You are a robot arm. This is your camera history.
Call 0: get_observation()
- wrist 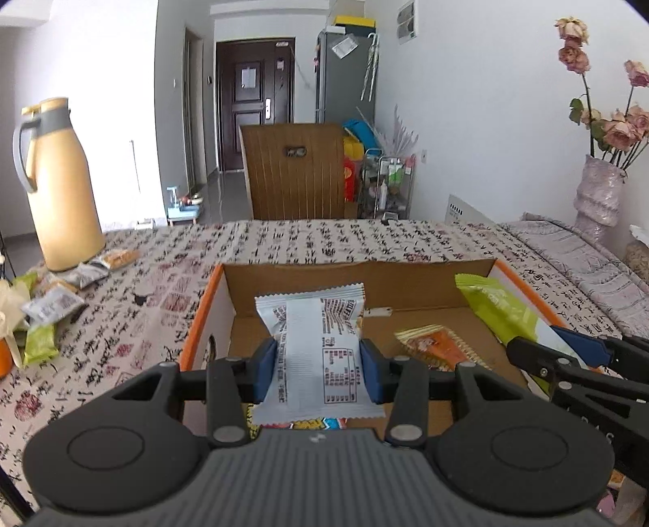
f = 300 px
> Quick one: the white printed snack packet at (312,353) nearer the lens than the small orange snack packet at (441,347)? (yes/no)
Yes
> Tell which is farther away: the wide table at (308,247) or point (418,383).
The wide table at (308,247) is the farther one.
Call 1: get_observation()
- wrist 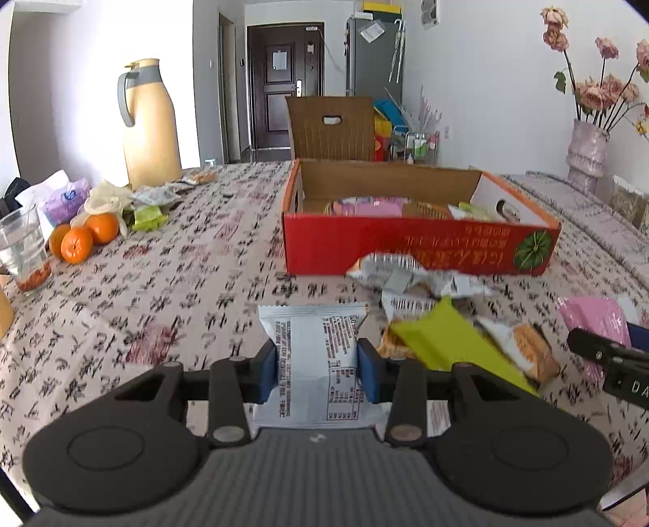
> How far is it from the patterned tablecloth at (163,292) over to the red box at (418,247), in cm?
It's about 26 centimetres.
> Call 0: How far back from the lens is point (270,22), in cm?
I'd say 320 centimetres.
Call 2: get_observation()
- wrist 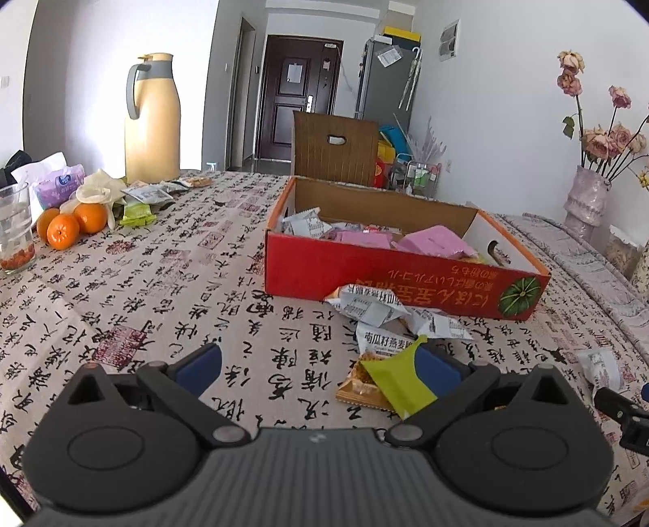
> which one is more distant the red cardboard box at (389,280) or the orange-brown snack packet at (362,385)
That's the red cardboard box.
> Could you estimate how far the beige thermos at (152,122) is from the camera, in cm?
52 centimetres or so.
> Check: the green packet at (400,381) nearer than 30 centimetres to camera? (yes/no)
Yes
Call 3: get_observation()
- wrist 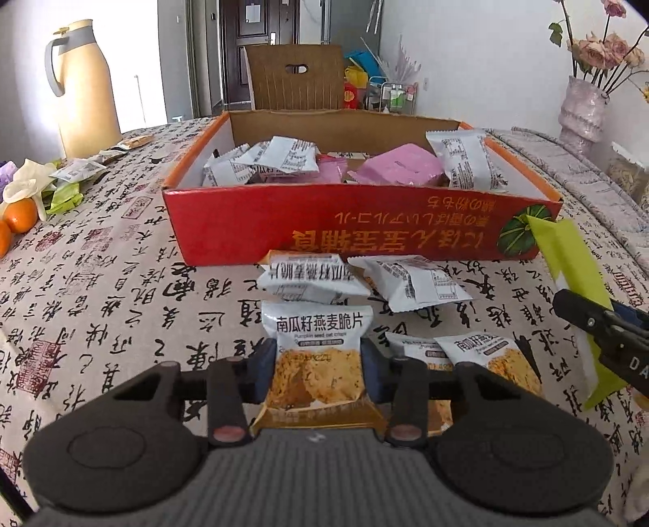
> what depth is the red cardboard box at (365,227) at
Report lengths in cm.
Roughly 21 centimetres.
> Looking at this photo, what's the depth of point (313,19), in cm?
Close to 319 centimetres.
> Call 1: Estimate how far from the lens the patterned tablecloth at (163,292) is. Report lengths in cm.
It's about 28 centimetres away.
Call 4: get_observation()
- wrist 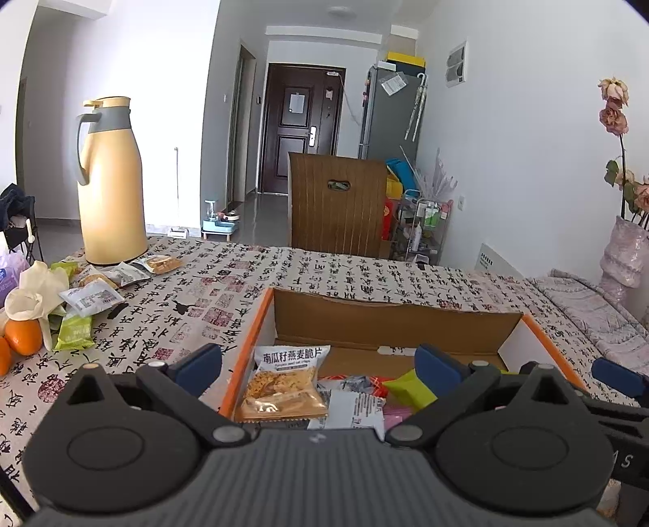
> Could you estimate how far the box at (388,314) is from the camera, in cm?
I'd estimate 33 centimetres.
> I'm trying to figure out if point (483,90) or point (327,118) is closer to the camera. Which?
Point (483,90), it seems.
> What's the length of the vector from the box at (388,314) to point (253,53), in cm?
405 centimetres
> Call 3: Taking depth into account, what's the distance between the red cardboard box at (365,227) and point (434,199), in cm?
Approximately 5 centimetres.
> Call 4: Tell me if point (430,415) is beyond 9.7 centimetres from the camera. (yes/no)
No
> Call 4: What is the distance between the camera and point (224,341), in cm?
It's about 34 centimetres away.
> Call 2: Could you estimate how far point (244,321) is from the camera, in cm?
About 26 centimetres.
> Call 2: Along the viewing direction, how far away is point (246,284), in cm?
Its depth is about 31 centimetres.
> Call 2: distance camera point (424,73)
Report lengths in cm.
I'd say 230 centimetres.
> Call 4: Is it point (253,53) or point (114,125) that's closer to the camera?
point (114,125)
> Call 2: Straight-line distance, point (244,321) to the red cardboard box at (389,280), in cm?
Straight line: 14 centimetres.
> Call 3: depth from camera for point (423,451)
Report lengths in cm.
Roughly 5 centimetres.
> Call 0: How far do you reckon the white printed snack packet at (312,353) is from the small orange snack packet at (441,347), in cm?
It's about 17 centimetres.
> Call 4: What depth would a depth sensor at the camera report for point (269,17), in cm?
About 297 centimetres.
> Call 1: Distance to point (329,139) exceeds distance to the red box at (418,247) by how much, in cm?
Point (329,139) is farther by 90 centimetres.
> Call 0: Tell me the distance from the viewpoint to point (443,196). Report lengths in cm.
152 centimetres, roughly.
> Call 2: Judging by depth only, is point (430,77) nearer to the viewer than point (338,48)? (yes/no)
Yes
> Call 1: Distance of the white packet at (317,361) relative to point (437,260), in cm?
It's about 22 centimetres.
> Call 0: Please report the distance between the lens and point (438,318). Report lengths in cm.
I'd estimate 34 centimetres.
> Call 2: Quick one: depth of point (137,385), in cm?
8 centimetres.
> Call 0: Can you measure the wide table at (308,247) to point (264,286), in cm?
It comes to 19 centimetres.
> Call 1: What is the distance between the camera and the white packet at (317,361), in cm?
The camera is 13 centimetres from the white packet at (317,361).
